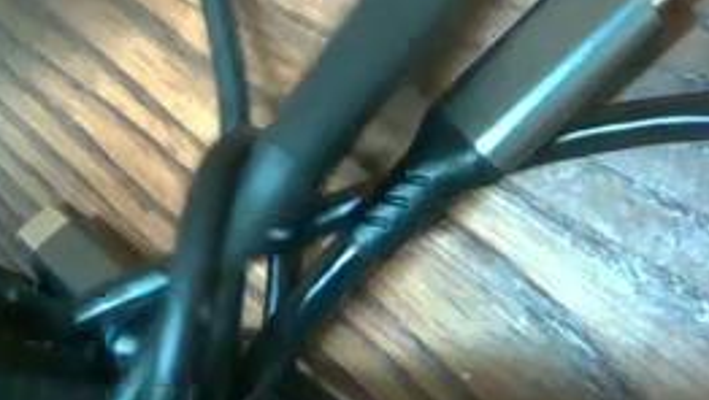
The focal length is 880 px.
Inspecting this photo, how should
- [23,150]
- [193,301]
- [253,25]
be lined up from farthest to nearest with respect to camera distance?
[23,150] > [253,25] > [193,301]

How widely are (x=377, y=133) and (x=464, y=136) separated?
2.1cm

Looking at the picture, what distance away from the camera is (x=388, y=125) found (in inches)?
4.40

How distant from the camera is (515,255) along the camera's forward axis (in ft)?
0.348

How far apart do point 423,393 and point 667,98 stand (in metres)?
0.045

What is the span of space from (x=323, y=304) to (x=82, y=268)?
0.131 ft

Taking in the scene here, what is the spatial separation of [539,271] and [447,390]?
0.019 m

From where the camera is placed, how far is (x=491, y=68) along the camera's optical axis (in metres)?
0.093

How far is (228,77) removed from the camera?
0.390 feet

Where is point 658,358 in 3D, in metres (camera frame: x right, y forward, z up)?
(0.032, 0.100, -0.017)

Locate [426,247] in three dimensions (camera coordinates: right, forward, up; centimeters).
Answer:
(0.8, 11.1, -0.6)

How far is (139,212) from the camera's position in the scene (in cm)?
13.0

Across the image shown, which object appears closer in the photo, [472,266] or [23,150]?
[472,266]

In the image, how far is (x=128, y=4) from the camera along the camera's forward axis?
12.8cm

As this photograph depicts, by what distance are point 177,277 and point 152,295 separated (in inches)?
1.20

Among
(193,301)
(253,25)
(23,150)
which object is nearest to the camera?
(193,301)

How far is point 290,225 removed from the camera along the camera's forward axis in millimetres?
104

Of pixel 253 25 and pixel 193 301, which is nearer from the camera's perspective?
pixel 193 301

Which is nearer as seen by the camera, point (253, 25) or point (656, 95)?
point (656, 95)

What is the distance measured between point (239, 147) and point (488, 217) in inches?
1.23

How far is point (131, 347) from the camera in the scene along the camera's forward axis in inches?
4.81

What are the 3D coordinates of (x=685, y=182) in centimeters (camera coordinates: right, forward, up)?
(3.4, 9.8, 0.2)

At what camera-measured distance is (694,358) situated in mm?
99
